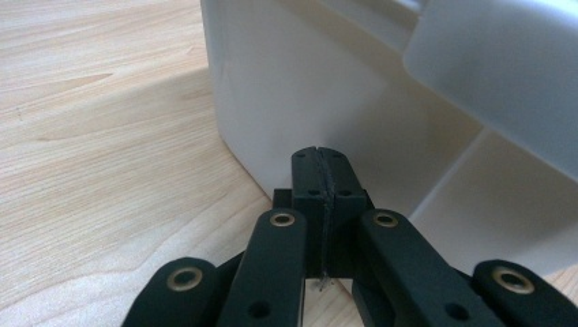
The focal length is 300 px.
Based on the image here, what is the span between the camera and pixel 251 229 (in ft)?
0.53

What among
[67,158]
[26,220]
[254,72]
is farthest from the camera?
[67,158]

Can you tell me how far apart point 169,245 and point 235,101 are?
0.08 meters

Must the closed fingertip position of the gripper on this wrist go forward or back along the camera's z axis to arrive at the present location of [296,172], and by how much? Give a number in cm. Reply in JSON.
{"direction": "back", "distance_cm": 2.2}

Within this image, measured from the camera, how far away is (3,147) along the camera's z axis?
177mm

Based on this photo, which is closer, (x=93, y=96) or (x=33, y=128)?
(x=33, y=128)

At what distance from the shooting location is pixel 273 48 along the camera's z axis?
4.07 inches

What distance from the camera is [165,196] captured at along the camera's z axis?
16.9cm

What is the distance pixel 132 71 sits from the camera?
0.778 ft

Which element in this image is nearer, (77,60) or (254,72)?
(254,72)

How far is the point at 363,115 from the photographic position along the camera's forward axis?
0.284 feet

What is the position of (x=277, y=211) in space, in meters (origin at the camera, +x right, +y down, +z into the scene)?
(-0.003, 0.012, 0.077)

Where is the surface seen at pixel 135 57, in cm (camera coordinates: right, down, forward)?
(-13.0, -9.0, 24.9)

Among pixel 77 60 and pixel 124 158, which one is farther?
pixel 77 60

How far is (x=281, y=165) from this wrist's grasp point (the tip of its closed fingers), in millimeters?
42

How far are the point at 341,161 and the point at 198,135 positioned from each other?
0.13m

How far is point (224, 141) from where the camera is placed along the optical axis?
197 millimetres

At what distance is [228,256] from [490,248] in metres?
0.11

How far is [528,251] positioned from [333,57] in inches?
2.73

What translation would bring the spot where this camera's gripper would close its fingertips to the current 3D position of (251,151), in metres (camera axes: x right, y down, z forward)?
(-0.031, -0.014, 0.059)

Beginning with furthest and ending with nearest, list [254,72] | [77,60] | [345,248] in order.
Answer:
[77,60]
[254,72]
[345,248]

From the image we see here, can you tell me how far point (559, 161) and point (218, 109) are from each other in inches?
6.43

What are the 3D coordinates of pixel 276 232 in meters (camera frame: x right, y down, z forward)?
(-0.003, 0.016, 0.069)

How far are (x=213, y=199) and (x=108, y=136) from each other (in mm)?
86

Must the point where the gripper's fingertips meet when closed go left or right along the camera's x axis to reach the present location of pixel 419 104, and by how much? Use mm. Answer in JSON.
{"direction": "right", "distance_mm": 22}

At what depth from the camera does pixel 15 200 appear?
0.513ft

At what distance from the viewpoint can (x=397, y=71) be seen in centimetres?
7.2
